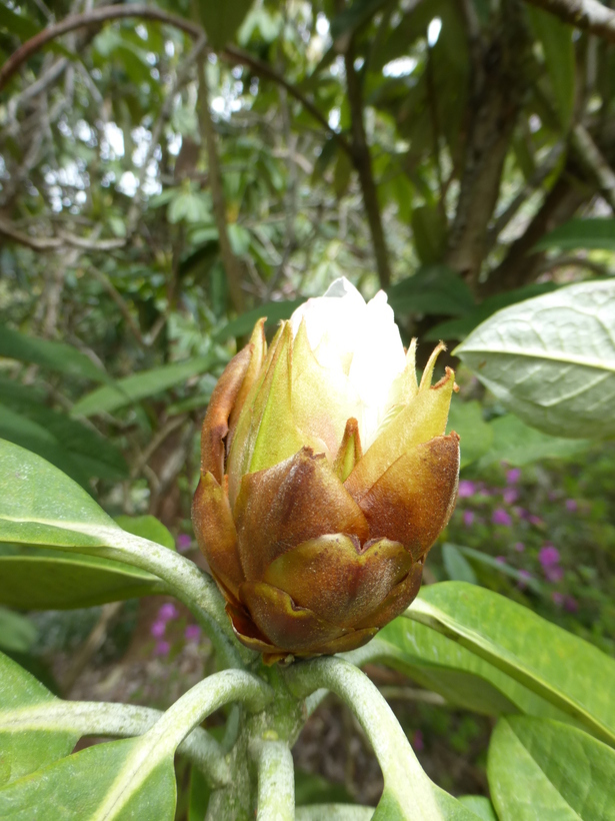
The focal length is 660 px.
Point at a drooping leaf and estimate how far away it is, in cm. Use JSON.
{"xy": [142, 385], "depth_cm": 32.0}
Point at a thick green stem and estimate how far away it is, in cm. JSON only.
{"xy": [176, 585], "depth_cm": 14.2}
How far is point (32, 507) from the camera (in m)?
0.14
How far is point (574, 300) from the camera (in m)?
0.18
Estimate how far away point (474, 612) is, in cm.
17.5
